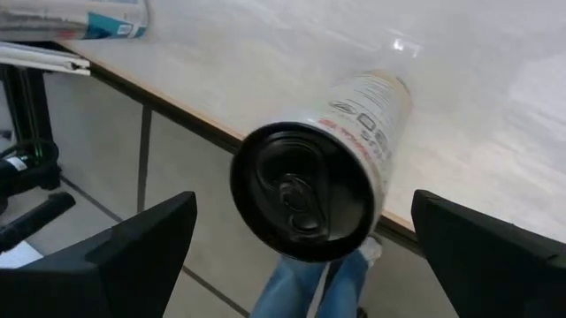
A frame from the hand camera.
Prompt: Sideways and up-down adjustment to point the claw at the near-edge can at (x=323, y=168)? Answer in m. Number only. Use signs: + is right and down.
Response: [0.003, -0.018]

